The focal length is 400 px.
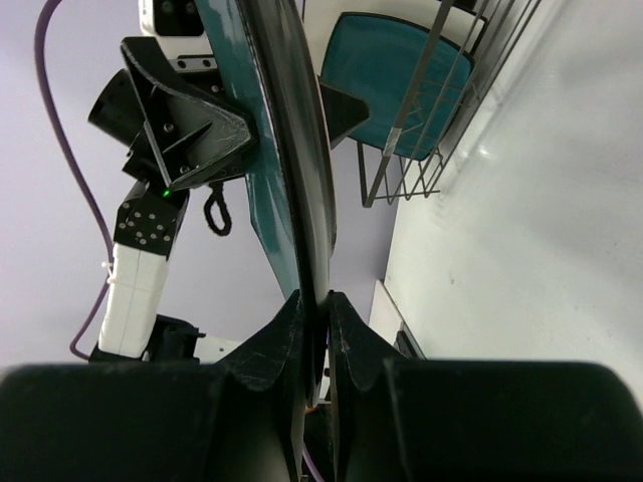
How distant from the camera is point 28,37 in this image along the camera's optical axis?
24.79 inches

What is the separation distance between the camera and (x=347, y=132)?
0.285 meters

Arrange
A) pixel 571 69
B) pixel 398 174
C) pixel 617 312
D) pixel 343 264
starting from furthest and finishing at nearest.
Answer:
pixel 343 264, pixel 398 174, pixel 571 69, pixel 617 312

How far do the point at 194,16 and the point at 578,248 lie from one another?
0.349 m

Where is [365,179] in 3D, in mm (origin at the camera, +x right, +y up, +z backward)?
(75, 95, -626)

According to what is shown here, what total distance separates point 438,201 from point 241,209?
38.4 cm

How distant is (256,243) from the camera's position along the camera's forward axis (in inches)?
32.14

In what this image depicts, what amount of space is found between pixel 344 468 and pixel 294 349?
0.99 inches

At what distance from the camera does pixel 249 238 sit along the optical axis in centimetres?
81.0

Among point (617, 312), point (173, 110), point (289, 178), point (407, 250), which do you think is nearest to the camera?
point (289, 178)

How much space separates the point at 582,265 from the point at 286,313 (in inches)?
11.53

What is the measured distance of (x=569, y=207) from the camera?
326 mm

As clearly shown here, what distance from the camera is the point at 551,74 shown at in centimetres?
36.1

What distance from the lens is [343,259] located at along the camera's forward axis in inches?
33.80

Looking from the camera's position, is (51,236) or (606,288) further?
(51,236)

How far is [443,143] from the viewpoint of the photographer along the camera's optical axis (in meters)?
0.571

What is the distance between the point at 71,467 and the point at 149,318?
18.50 inches

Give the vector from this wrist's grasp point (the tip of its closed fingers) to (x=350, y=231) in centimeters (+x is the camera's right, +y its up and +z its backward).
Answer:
(6.8, 3.8, -68.7)

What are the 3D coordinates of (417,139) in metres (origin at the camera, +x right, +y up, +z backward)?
(0.138, 0.139, -0.549)

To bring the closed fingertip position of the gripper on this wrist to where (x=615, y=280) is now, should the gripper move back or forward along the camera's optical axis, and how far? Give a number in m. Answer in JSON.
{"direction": "forward", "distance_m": 0.128}

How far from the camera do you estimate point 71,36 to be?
0.638 meters

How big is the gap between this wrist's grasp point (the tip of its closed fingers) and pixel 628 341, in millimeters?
243

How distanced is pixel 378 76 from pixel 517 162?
204 millimetres

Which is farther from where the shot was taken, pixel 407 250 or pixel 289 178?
pixel 407 250

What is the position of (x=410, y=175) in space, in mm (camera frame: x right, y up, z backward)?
(169, 118, -725)

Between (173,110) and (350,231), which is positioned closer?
(173,110)

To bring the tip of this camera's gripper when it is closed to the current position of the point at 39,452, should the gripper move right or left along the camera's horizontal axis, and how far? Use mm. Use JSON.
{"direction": "left", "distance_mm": 21}
